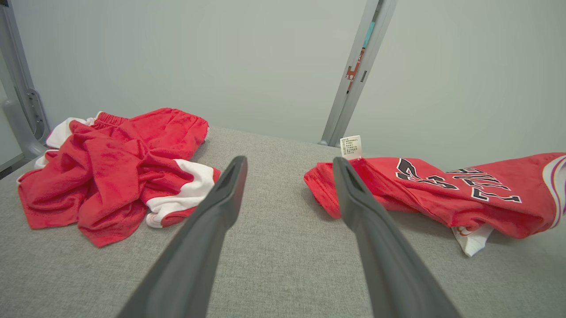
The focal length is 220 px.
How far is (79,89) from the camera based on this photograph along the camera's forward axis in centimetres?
66.7

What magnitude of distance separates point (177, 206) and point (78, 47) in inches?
28.78

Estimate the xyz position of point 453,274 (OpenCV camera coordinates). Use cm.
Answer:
(19.1, 13.6, 23.1)

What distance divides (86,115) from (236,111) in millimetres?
517

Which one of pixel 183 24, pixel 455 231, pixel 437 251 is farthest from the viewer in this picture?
pixel 183 24

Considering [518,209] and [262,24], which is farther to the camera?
[262,24]

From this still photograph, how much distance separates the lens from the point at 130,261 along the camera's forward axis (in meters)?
0.18

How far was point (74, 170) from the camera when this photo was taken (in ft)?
0.67

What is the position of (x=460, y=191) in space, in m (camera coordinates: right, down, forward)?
(0.233, 0.051, 0.275)

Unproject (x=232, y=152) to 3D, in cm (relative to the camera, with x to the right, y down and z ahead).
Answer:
(-8.1, 0.0, 34.8)

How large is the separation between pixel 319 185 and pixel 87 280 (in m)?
0.23

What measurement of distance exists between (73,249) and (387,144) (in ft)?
2.74

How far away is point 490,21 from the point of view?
0.58 m

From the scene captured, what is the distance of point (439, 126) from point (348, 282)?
76.5cm

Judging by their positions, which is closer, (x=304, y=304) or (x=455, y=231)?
(x=304, y=304)

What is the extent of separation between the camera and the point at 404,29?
0.60 meters

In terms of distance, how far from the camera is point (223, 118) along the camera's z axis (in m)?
0.72

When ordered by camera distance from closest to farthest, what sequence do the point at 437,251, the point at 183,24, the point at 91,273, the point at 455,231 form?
the point at 91,273, the point at 437,251, the point at 455,231, the point at 183,24

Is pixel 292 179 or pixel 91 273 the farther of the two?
pixel 292 179

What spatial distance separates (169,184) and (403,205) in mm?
269

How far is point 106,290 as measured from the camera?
15.8 cm

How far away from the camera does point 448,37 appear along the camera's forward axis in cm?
60.6

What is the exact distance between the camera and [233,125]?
0.74m
